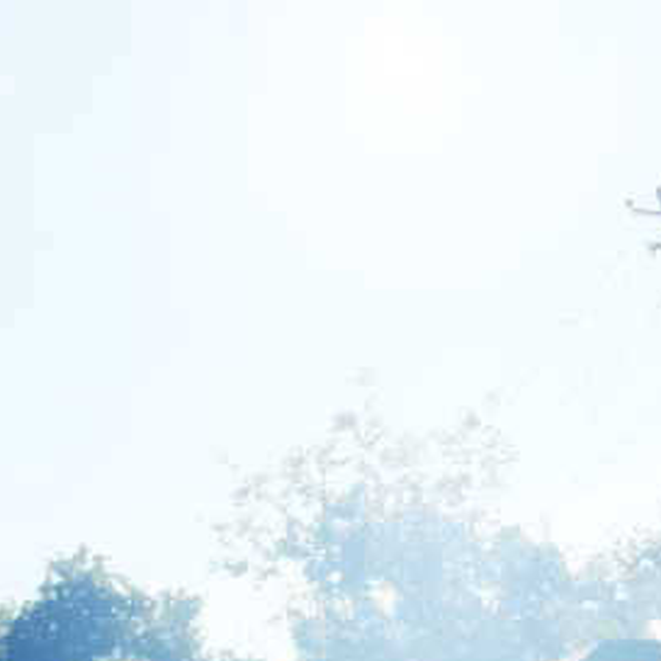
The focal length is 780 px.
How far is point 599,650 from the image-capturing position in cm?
5254

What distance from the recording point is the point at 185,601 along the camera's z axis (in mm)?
68170

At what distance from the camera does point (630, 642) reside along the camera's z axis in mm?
52891

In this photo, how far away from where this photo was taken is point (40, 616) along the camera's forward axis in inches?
2295

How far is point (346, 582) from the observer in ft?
135
